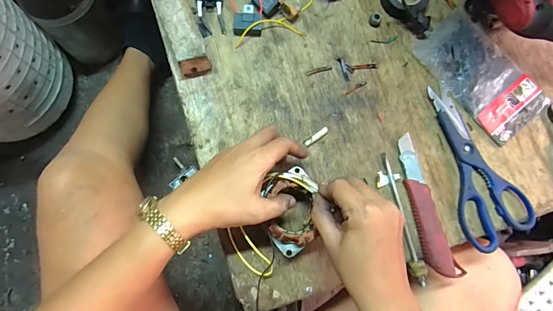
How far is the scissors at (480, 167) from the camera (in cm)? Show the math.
Edge pixels: (430, 86), (511, 228)
Physical span across the line of sight ≈ 20.3 cm
Apparent span = √((511 - 430)² + (228 - 86)²) = 163 px
Focal length ≈ 330 px
Depth = focal length · physical span / apparent span = 330 · 20.3 / 163 = 41.1 cm
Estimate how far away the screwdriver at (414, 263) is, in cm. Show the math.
Edge pixels: (381, 158), (425, 285)
Physical span across the line of sight ≈ 16.0 cm
Apparent span = √((425 - 381)² + (285 - 158)²) = 134 px
Depth = focal length · physical span / apparent span = 330 · 16.0 / 134 = 39.4 cm
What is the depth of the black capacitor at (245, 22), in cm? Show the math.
Edge pixels: (249, 3), (249, 36)
Physical span across the line of sight ≈ 4.3 cm
Apparent span = 36 - 3 = 33 px
Depth = focal length · physical span / apparent span = 330 · 4.3 / 33 = 43.0 cm
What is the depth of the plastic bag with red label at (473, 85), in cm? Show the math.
Edge pixels: (434, 27), (527, 124)
Physical span across the line of sight ≈ 17.6 cm
Apparent span = √((527 - 434)² + (124 - 27)²) = 134 px
Depth = focal length · physical span / apparent span = 330 · 17.6 / 134 = 43.3 cm
